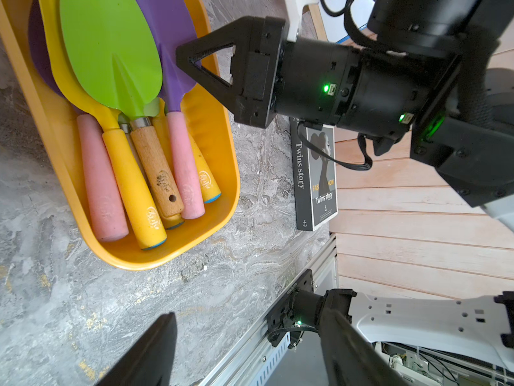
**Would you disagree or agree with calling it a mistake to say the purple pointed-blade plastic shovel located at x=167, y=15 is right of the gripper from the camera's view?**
agree

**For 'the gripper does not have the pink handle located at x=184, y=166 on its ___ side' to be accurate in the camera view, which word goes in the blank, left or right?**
right

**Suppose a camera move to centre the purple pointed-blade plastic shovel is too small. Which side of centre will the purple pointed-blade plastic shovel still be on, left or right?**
left

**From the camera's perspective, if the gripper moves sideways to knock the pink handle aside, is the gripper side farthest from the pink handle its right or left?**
right

